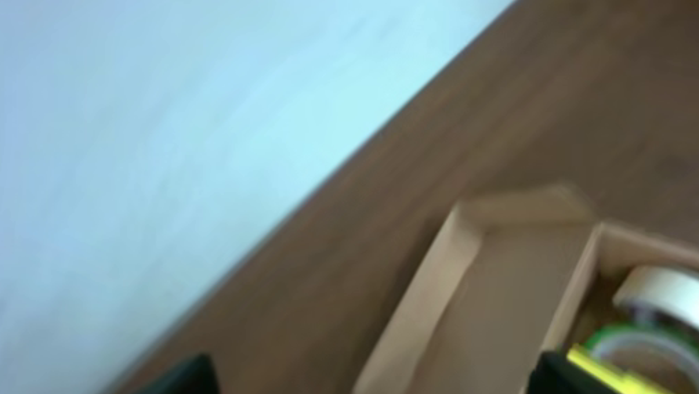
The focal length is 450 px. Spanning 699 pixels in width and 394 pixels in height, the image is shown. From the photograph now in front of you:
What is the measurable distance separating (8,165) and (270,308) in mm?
263

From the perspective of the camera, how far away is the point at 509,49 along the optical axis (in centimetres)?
50.3

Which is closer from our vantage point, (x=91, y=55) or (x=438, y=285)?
(x=91, y=55)

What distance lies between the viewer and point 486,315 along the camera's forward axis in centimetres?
33.5

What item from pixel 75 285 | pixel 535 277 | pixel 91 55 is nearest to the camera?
pixel 535 277

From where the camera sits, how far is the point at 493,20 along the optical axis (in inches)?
20.96

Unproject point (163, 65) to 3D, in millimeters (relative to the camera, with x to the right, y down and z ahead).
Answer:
(-146, -103, 368)

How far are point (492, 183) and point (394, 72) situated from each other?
16.6cm

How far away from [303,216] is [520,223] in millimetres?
254

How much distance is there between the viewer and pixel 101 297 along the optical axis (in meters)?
0.47

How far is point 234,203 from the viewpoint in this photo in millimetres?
489

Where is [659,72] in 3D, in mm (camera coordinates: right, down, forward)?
(294, -118, 407)

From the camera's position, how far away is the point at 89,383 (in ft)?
1.73

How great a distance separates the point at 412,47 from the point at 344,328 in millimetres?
307

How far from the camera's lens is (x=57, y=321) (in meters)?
0.46

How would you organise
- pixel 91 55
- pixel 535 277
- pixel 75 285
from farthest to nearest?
pixel 75 285
pixel 91 55
pixel 535 277

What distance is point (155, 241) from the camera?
18.22 inches

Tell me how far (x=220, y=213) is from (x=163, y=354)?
192mm

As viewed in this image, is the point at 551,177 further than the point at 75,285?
No

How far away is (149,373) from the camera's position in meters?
0.53

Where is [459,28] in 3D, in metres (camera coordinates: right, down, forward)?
(0.127, -0.193, 0.514)

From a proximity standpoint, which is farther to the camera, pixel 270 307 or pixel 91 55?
pixel 270 307

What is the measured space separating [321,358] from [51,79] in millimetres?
320
